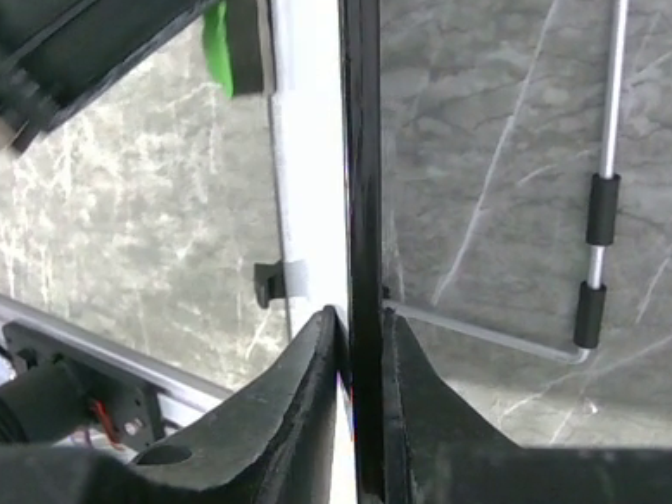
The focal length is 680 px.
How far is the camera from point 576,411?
289 mm

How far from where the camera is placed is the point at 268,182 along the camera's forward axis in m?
0.36

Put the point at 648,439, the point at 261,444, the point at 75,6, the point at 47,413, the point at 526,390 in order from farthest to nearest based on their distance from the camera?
the point at 47,413 > the point at 526,390 > the point at 648,439 > the point at 75,6 > the point at 261,444

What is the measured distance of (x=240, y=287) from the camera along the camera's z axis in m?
0.40

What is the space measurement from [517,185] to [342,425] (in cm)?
16.2

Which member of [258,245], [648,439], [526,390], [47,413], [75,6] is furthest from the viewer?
[47,413]

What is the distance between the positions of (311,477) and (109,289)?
0.43 meters

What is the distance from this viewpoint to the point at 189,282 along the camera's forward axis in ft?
1.43

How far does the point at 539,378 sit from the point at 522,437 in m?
0.04

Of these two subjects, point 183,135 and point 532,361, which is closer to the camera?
point 532,361

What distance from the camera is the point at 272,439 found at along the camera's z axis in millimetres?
81

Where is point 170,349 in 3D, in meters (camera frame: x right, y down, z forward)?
(-0.114, 0.067, 0.479)

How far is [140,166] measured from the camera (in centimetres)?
41.9

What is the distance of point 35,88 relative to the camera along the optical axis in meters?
0.22

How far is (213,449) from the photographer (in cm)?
7.7

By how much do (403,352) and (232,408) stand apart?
34 millimetres

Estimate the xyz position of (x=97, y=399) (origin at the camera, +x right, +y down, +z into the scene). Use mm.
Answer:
(-189, 117, 554)

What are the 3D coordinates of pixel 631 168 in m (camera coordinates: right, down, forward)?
(0.106, -0.030, 0.236)

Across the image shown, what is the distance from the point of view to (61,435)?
544mm

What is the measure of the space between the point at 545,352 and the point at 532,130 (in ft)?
0.32

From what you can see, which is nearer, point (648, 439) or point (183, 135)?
point (648, 439)

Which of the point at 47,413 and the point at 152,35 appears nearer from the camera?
the point at 152,35
